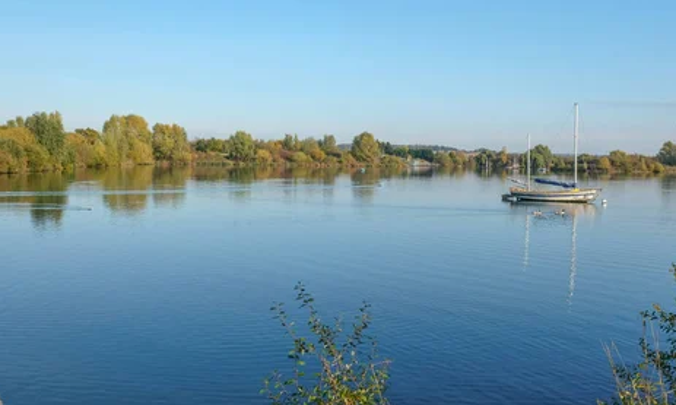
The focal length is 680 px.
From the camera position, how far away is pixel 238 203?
53108 millimetres

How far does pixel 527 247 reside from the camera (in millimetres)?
31915

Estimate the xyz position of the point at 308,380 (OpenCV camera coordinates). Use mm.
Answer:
(-553, 3374, 12935)

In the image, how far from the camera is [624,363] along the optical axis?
47.5 feet

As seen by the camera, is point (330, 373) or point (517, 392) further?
point (517, 392)

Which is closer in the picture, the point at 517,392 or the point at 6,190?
the point at 517,392

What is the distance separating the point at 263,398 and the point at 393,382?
2.55 meters

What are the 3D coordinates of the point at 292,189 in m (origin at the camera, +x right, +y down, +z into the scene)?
(-4.89, -1.42, 73.86)

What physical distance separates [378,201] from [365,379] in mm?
51942

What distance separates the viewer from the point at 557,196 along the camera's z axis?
5879cm

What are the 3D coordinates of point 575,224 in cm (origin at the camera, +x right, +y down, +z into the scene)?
(1487, 137, 4251)

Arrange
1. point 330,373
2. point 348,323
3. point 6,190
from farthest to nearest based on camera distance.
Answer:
point 6,190
point 348,323
point 330,373

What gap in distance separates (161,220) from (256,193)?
2488cm

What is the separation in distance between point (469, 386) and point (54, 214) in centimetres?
3565

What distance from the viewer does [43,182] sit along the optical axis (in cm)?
7456

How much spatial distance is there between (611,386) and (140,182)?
238 feet

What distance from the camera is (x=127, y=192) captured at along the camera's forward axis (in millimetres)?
61748

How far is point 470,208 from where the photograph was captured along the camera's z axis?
53.5 m

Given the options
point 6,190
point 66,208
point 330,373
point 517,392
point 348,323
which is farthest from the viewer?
point 6,190

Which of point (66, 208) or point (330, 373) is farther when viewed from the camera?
point (66, 208)

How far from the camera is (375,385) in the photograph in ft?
25.1

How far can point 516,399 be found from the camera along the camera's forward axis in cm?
1234

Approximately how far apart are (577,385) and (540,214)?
3695 cm
